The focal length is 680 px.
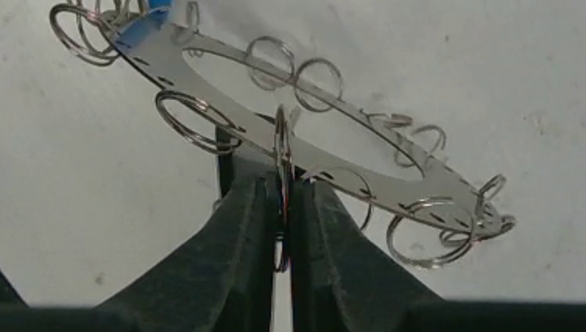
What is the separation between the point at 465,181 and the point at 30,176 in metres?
0.199

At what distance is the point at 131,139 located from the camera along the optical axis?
0.302 metres

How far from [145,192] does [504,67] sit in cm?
17.1

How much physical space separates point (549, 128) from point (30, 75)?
0.763ft

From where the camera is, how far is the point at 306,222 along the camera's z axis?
11.2 cm

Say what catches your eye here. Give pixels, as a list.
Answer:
- keyring (178, 52)

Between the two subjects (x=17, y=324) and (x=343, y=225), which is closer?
(x=17, y=324)

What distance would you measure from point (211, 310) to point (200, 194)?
24.1 centimetres

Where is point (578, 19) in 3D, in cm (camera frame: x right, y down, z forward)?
(12.5, -6.4, 29.0)

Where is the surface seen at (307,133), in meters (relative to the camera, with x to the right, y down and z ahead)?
(0.007, -0.015, 0.302)

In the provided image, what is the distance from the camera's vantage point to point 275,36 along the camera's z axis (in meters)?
0.287

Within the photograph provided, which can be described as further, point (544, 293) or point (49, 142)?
point (544, 293)

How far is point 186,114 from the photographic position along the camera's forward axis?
29.9 centimetres

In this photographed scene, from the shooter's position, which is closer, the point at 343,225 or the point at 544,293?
the point at 343,225

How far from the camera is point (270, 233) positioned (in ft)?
0.437

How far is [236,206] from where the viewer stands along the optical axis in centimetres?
11.8

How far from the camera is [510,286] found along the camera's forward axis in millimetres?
340

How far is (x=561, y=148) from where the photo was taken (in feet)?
1.028
